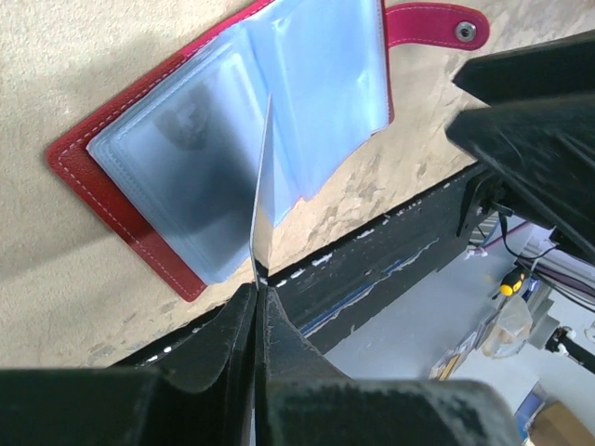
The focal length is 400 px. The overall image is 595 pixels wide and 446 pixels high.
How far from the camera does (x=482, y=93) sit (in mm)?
191

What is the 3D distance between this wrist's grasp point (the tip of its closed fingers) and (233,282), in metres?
0.079

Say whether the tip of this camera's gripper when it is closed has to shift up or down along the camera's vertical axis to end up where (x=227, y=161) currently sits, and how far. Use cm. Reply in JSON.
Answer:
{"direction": "up", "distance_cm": 5.1}

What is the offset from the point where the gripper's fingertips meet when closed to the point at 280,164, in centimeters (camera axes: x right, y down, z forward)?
(0.6, -5.3, 4.1)

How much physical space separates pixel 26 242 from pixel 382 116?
18.1 cm

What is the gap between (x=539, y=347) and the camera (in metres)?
1.283

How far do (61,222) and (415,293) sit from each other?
0.375m

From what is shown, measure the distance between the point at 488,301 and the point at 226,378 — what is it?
78.9 cm

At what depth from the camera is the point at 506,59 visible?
179 millimetres

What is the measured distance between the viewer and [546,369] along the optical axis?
2523 millimetres

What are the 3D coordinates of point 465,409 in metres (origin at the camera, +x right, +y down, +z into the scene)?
(0.013, 0.015, 0.032)

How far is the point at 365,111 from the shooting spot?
0.213 meters

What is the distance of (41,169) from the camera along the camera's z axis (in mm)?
125

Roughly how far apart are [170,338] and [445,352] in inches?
24.34

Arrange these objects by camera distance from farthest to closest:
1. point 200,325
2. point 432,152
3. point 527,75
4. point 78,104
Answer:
point 432,152 > point 200,325 > point 527,75 > point 78,104

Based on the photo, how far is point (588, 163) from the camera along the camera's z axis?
14.4cm

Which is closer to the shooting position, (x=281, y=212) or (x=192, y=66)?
(x=192, y=66)

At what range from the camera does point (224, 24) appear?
143 millimetres

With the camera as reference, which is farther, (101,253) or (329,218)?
(329,218)

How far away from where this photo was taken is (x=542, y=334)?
1283 millimetres

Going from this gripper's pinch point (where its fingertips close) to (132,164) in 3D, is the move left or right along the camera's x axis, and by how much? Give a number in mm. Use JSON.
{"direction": "left", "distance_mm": 41}

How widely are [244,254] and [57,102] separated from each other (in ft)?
0.347

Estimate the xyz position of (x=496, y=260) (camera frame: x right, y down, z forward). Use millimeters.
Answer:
(312, 59, 637)

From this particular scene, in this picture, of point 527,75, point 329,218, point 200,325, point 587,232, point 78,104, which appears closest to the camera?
point 78,104

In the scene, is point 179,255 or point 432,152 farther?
point 432,152

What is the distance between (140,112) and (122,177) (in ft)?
0.075

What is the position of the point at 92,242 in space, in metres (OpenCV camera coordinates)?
(-0.079, 0.007, 0.149)
